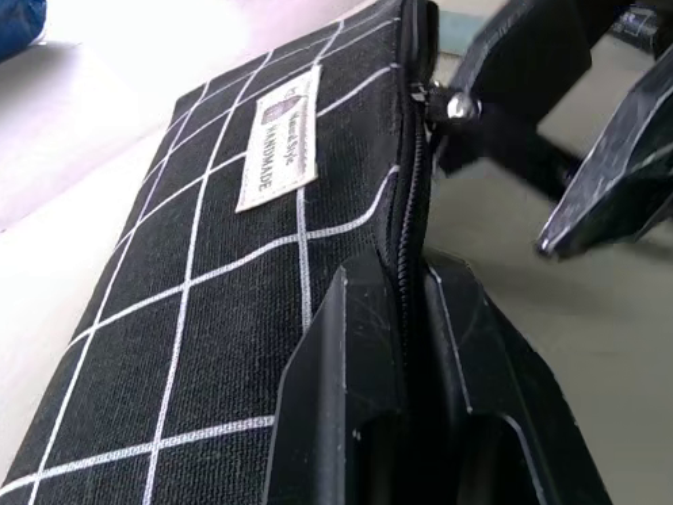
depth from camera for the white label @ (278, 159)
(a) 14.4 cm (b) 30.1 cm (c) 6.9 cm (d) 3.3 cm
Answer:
a
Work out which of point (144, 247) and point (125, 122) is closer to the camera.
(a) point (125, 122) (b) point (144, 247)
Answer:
b
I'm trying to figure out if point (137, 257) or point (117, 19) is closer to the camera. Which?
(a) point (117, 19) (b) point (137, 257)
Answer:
b
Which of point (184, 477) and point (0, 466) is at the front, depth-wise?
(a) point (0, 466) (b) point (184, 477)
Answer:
b
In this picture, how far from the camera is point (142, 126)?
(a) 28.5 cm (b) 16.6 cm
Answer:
a
